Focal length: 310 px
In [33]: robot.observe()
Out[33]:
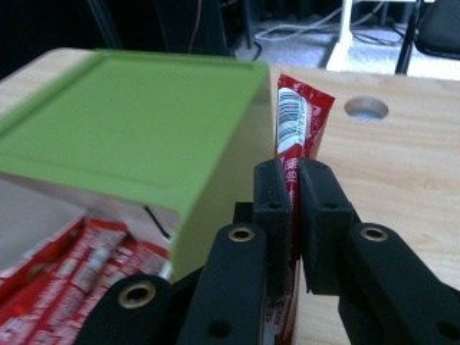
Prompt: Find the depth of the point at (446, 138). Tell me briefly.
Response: That's 0.297 m.

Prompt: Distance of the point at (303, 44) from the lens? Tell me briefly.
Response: That's 1.716 m.

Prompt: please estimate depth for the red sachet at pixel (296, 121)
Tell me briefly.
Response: Approximately 0.125 m.

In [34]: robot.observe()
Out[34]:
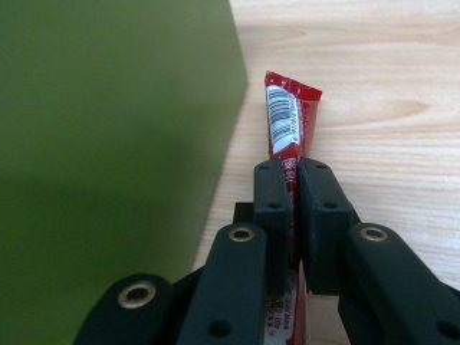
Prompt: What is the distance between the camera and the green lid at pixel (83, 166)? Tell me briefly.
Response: I'd say 0.072 m.

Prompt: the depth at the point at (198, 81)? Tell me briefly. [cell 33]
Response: Its depth is about 0.196 m.

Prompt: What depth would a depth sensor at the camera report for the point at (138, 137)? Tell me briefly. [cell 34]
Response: About 0.089 m.

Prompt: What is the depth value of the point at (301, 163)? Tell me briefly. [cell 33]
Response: Its depth is about 0.102 m.

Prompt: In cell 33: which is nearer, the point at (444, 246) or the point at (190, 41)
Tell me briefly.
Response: The point at (444, 246), it seems.

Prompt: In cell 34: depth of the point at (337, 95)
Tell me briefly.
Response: 0.160 m.

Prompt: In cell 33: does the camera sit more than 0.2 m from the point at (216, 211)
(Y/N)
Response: N

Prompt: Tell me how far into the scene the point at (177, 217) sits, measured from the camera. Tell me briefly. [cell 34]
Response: About 0.113 m.

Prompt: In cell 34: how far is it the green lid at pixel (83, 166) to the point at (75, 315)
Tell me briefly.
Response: Around 0.031 m, point to point.

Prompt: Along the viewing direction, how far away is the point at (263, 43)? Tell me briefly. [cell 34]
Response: Close to 0.199 m.

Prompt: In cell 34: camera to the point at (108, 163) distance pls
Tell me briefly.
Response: Roughly 0.079 m from the viewpoint.

